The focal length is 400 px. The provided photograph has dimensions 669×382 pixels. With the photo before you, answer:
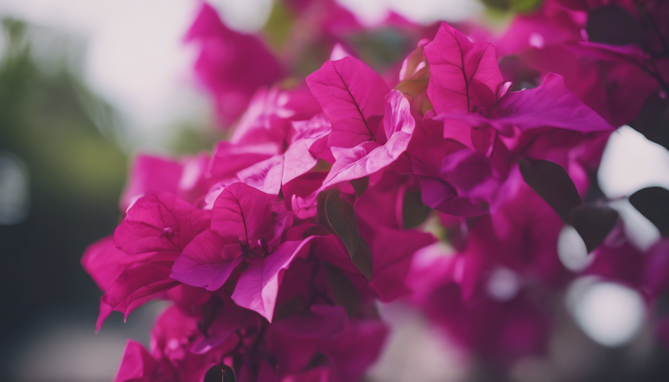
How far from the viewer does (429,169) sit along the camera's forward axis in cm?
23

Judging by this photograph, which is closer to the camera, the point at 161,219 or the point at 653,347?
the point at 161,219

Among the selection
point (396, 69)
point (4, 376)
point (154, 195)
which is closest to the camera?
point (154, 195)

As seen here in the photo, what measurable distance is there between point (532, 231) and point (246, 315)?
0.27 metres

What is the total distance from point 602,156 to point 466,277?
0.48 feet

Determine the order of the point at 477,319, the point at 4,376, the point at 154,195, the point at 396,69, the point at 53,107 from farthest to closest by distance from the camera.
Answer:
1. the point at 53,107
2. the point at 4,376
3. the point at 477,319
4. the point at 396,69
5. the point at 154,195

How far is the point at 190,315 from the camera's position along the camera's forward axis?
0.27 meters

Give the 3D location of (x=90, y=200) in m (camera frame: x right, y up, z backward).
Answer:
(-0.56, -0.02, -0.91)

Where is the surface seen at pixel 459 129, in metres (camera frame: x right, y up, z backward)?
(0.07, 0.03, -0.23)

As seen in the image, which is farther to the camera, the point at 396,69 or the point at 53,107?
the point at 53,107

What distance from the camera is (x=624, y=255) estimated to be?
0.40 meters

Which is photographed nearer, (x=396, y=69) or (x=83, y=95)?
(x=396, y=69)

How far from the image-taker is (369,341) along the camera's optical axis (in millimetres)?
336

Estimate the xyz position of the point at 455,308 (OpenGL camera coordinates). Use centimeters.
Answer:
(15, -15, -51)

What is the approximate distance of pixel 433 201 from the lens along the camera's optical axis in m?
0.21

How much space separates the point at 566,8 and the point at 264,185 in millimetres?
266

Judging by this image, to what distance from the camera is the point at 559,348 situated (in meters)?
0.61

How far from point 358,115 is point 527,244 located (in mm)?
236

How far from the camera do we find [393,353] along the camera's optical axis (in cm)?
67

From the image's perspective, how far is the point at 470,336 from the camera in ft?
1.75

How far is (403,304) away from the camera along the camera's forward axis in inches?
25.3

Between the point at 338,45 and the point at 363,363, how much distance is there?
0.83 ft

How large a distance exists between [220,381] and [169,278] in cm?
7
